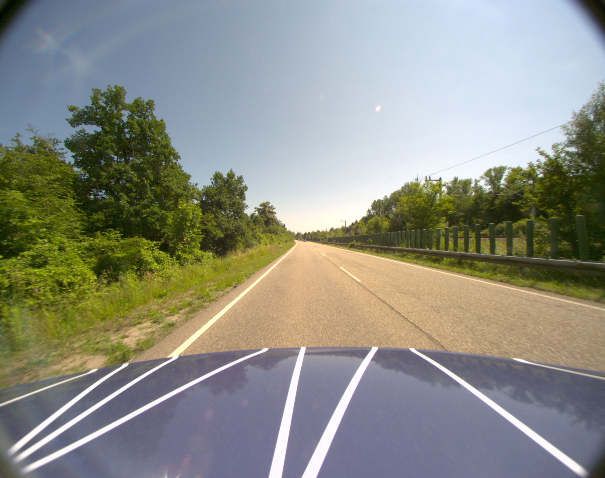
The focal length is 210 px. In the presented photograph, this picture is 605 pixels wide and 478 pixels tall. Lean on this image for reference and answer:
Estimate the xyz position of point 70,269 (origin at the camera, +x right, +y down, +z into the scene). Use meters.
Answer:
(-6.04, 0.74, 5.51)

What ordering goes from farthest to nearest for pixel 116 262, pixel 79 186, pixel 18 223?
1. pixel 79 186
2. pixel 116 262
3. pixel 18 223

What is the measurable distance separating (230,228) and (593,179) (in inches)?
1410

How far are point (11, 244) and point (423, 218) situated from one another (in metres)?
22.0

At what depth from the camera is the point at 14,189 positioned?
13215 millimetres

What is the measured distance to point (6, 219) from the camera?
4408 millimetres

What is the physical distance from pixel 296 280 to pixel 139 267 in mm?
5774

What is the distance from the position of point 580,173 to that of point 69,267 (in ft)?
56.3

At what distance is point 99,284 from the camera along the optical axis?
6615 millimetres

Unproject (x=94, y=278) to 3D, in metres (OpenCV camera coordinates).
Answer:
(-6.50, 1.15, 6.61)

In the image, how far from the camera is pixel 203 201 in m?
36.1

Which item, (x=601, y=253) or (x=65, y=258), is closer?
(x=65, y=258)

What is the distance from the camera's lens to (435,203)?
18976mm

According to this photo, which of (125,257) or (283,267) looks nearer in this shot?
(125,257)

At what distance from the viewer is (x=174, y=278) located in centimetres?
803

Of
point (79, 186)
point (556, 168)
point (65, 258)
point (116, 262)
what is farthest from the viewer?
point (79, 186)

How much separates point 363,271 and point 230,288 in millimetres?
6160

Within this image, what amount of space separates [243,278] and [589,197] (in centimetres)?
1381

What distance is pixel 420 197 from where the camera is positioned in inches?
746

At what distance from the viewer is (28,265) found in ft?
15.9

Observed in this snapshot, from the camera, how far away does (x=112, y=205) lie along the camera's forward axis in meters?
18.5

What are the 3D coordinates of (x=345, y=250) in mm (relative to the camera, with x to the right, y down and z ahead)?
(5434, 1209, 27693)

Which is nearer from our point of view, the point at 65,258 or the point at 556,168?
the point at 65,258
